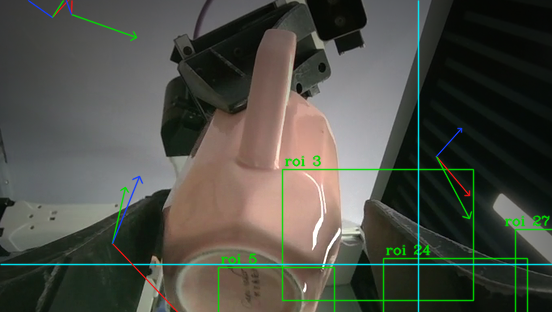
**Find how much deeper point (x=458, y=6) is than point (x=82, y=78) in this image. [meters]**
1.582m

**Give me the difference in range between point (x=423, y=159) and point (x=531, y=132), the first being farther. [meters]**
0.868m

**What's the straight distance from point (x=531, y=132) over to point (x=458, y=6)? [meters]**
1.058m

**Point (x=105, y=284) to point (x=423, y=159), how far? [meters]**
2.764m

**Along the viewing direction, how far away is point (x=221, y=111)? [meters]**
0.187m

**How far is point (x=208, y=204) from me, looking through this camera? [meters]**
0.117m

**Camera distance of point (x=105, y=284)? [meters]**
0.101m

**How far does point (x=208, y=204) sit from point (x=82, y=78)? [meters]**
0.735m

